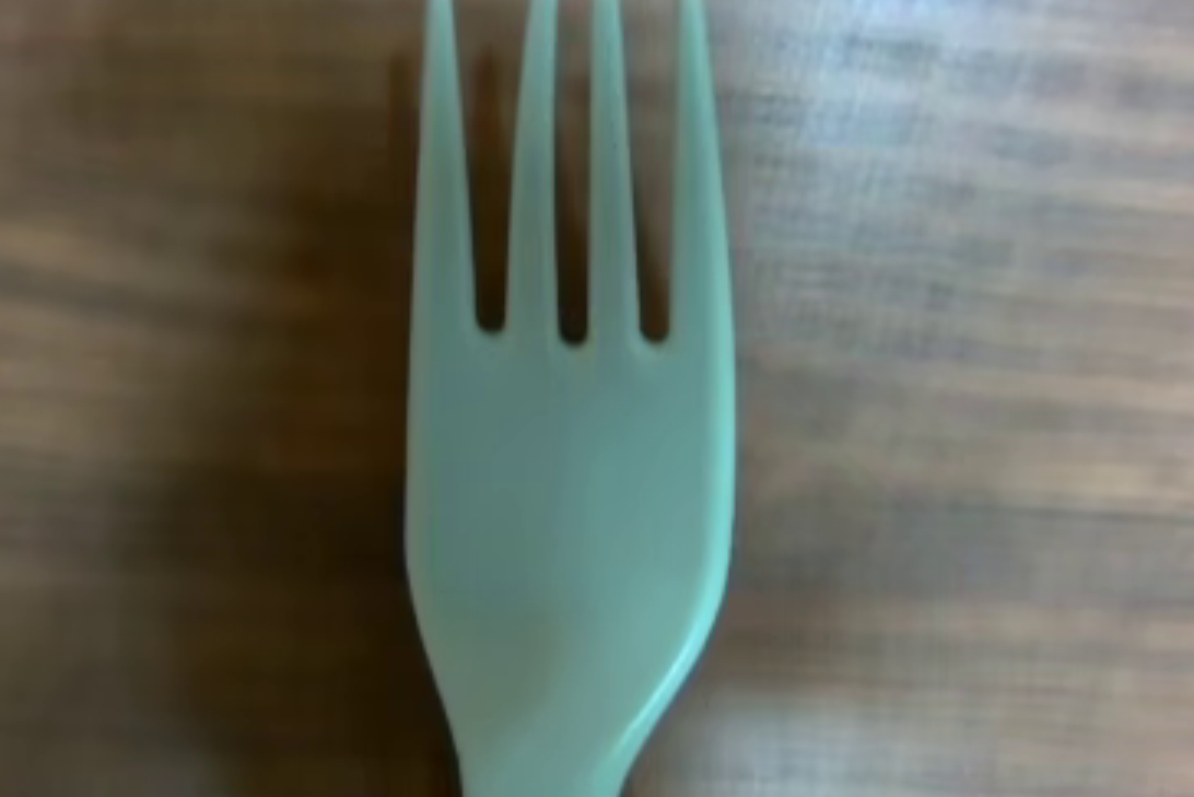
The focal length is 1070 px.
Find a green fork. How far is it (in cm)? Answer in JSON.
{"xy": [569, 434], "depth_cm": 8.1}
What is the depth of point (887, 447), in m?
0.085
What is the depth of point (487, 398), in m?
0.081
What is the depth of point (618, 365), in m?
0.080
